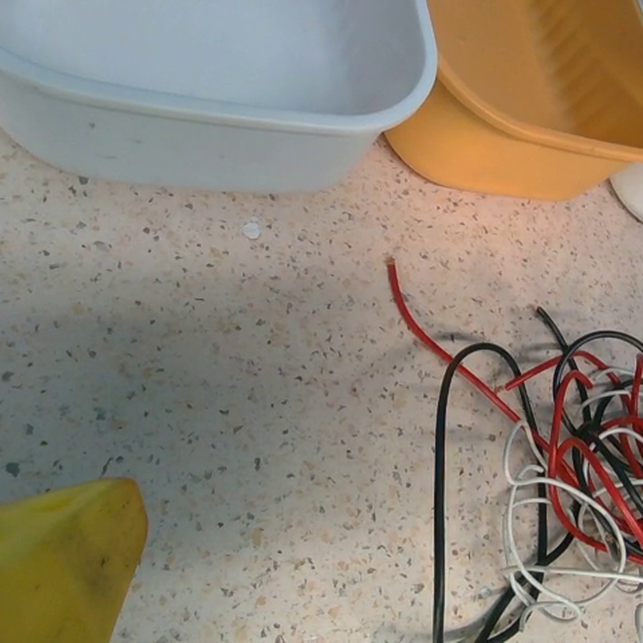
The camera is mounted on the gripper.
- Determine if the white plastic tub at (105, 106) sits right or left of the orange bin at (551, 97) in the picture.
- Left.
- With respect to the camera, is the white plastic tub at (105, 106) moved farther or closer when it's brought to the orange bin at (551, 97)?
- Farther.
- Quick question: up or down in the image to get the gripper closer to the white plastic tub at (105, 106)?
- Up.
